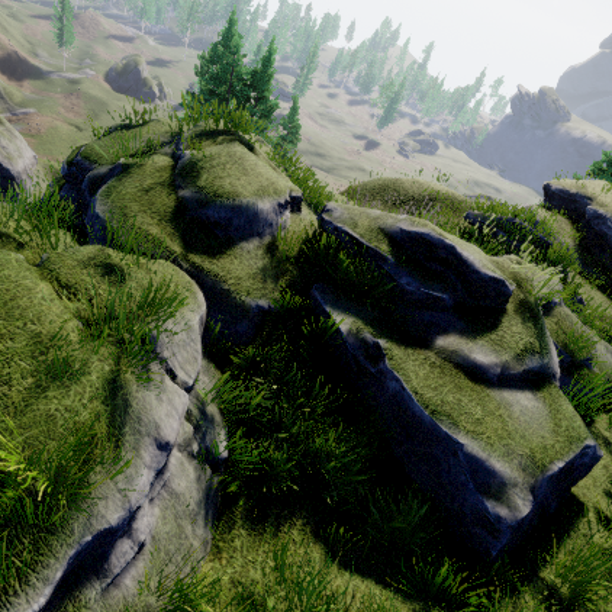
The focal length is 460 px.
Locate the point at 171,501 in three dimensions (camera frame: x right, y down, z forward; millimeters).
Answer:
(-1514, 2174, 4954)

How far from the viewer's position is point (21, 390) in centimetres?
362

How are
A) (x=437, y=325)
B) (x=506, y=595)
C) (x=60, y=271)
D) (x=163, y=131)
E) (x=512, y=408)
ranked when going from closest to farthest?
1. (x=60, y=271)
2. (x=506, y=595)
3. (x=512, y=408)
4. (x=437, y=325)
5. (x=163, y=131)

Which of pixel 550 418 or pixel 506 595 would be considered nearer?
pixel 506 595

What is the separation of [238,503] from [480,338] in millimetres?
4427

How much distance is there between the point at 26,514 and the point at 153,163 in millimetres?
7370

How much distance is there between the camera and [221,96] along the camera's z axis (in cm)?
3323

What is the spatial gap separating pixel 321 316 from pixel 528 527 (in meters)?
4.22

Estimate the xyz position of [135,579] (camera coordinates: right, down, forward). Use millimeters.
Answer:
(-1614, 2569, 4108)

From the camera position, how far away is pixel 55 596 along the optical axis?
3.32 m

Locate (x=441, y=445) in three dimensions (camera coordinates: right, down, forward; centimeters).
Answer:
(176, 186, 634)

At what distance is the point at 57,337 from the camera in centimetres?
412

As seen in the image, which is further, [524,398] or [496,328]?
[496,328]

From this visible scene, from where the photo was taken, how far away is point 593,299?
17559 millimetres

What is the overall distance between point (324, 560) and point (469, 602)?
5.44 feet

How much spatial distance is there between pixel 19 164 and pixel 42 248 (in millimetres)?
16802

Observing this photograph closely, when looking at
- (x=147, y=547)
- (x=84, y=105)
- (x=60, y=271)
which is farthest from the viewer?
(x=84, y=105)

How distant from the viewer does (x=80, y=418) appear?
3.72m

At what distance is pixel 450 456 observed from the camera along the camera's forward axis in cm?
624

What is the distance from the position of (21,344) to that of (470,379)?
19.5 feet

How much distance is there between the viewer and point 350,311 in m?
7.84

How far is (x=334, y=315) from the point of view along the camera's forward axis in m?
7.43

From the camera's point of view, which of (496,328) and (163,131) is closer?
(496,328)
